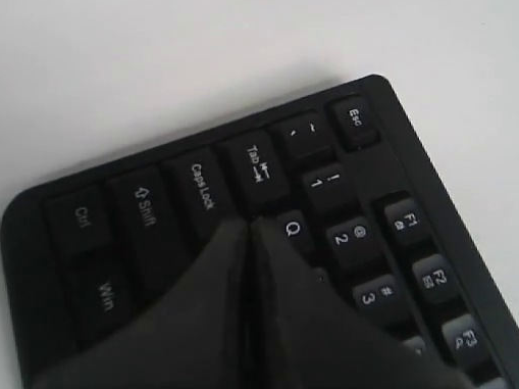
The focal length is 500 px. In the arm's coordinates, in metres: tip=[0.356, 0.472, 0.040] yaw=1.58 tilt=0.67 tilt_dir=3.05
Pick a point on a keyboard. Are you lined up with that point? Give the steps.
Keyboard: pixel (331, 162)
Where the gripper would land if lowered straight down: (230, 286)
Error right in the image ≈ 0.031 m
Error up in the image ≈ 0.040 m
Image right, in the arm's axes = (cos(yaw), sin(yaw)) = (cos(1.58), sin(1.58)) = (-0.009, 1.000)
Image up, in the arm's axes = (-sin(yaw), cos(yaw)) = (-1.000, -0.009)
Move = error right · image right + error up · image up = 0.031 · (-0.009, 1.000) + 0.040 · (-1.000, -0.009) = (-0.040, 0.031) m
Goal = tip + move = (0.356, 0.472) + (-0.040, 0.031) = (0.316, 0.503) m
Distance to move = √((-0.040)² + 0.031²) = 0.051 m
Lined up (within 0.02 m)? 0.051 ≥ 0.02, so no
